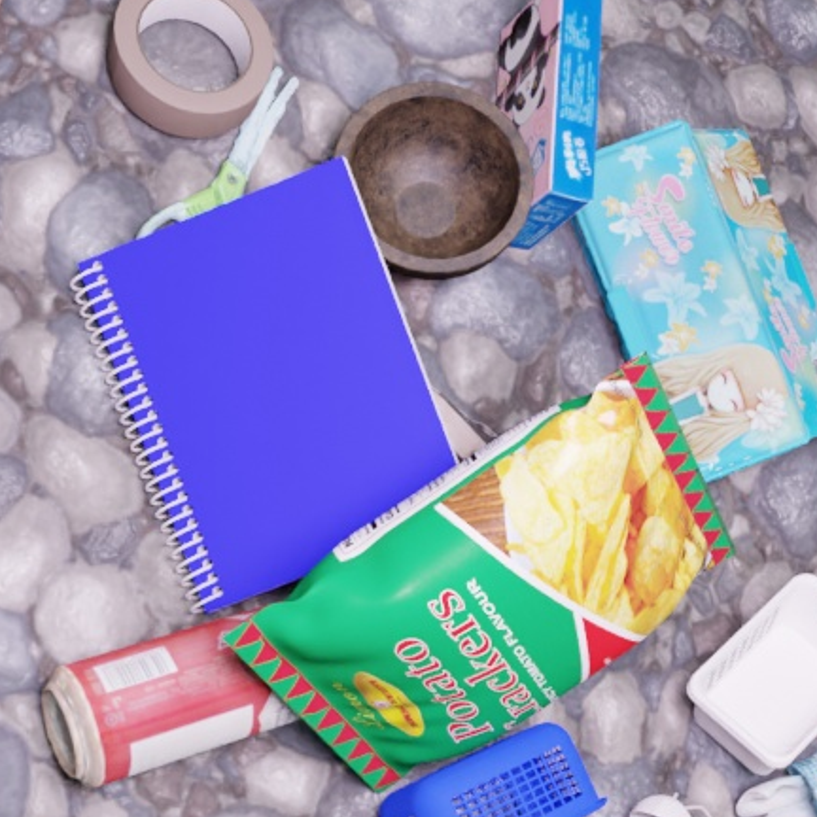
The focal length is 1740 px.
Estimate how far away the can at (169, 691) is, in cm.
94.5
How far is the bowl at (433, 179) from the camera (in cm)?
106.3
